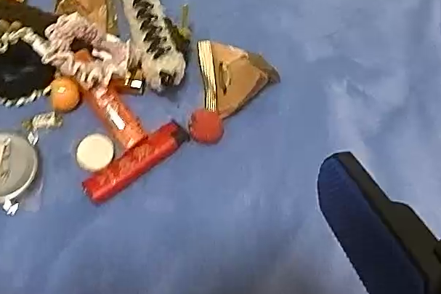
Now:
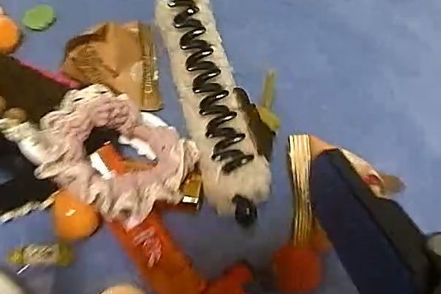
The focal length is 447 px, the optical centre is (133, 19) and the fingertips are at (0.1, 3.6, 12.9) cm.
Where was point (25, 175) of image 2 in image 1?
[32, 75]
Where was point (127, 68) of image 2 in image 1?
[96, 9]
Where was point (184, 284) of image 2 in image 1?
[134, 133]
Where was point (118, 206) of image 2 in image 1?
[90, 76]
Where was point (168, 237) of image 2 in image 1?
[122, 103]
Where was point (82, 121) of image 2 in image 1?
[68, 31]
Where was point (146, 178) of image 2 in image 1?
[107, 63]
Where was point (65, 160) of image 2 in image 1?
[59, 51]
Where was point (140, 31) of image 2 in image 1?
out of view
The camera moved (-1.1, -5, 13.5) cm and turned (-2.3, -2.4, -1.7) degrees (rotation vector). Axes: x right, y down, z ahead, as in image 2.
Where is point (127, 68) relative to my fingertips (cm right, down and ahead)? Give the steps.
Same point in image 1: (96, 9)
Lens distortion: small
With the camera's turn undone = (96, 9) rotated by (2.3, 2.4, 1.7) degrees = (115, -10)
Disparity in y = -10 - 68 = -78 px
Pixels from centre = -10 - 19 = -29 px
Depth = (focal length * move down - pixels from centre * move ahead) / disparity = (447 * (-5) - (-29) * 13.5) / (-78) = (-2235 - (-391.5)) / (-78) = -1843.5 / (-78) = 23.6 cm
Right of the camera = (x - centre x) * depth / focal length = (127 - 133) * 23.6 / 447 = -0.3 cm
Down from the camera = (y - centre y) * depth / focal length = (68 - 19) * 23.6 / 447 = 2.6 cm
From the fingertips = (right, down, depth) - fingertips = (-0.3, 2.6, 23.6) - (0.1, 3.6, 12.9) = (-0.4, -1.0, 10.7) cm
If I closed now, would that point be between the fingertips? no
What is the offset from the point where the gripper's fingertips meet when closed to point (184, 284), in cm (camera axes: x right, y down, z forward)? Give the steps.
Same point in image 1: (134, 133)
Lens distortion: too large to triangulate
Depth ~ 16.8 cm
Right of the camera ~ 2.2 cm
Down from the camera ~ 11.5 cm
From the fingertips = (right, down, depth) - fingertips = (2.2, 11.5, 16.8) - (0.1, 3.6, 12.9) = (2.1, 7.9, 3.9) cm
If I closed now, would that point be between the fingertips? no
